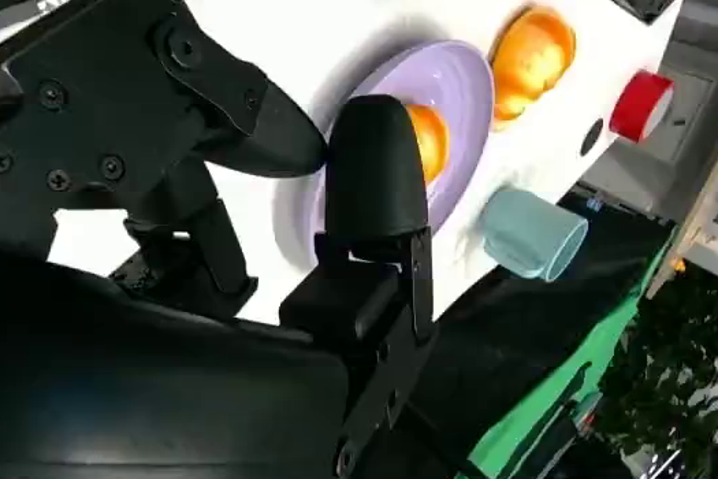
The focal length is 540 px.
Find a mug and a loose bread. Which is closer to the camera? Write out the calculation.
Mug: at (534, 234), depth ≈ 55.3 cm
Loose bread: at (534, 56), depth ≈ 41.5 cm
Depths: 41.5 < 55.3
Closer to the camera: loose bread
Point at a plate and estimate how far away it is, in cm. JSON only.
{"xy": [462, 89], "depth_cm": 40.2}
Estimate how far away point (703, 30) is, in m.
1.692
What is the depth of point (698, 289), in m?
3.289
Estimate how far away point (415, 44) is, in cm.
35.2
